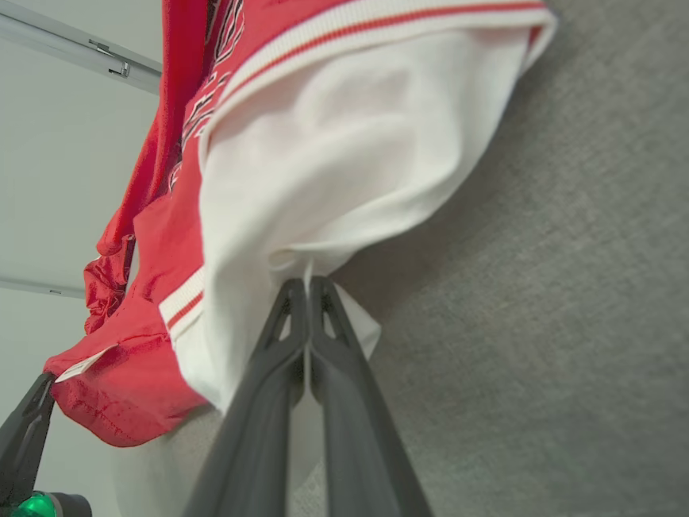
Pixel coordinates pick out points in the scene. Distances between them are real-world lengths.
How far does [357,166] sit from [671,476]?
0.087 meters

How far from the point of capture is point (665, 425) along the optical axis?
8.1 cm

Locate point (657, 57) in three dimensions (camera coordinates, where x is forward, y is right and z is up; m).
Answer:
(0.079, 0.058, 0.038)

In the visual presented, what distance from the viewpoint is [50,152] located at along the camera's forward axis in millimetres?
773

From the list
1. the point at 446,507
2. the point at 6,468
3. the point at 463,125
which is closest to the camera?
the point at 463,125

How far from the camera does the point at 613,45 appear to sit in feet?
0.275

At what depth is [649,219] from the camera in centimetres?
8.0

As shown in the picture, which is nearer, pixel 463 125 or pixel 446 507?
pixel 463 125

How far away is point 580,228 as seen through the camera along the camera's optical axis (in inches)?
3.48

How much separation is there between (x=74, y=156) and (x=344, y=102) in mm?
948

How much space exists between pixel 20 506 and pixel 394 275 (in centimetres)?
29.2

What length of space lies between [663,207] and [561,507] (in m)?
0.072

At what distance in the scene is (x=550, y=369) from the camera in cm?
9.4

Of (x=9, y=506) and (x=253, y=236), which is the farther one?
(x=9, y=506)

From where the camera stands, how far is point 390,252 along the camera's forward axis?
0.402ft

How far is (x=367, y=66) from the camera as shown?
8.2 cm

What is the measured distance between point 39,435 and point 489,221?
0.287 metres

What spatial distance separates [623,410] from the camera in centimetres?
8.6

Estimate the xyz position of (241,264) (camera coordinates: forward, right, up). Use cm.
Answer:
(9.3, -2.5, -0.1)

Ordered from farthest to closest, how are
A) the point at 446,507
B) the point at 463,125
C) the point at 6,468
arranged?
1. the point at 6,468
2. the point at 446,507
3. the point at 463,125

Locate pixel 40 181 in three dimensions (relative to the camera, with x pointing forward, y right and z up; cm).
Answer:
(82.5, -70.7, 18.1)

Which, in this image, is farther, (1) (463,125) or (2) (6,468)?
(2) (6,468)

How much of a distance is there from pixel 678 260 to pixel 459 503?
8.5 centimetres
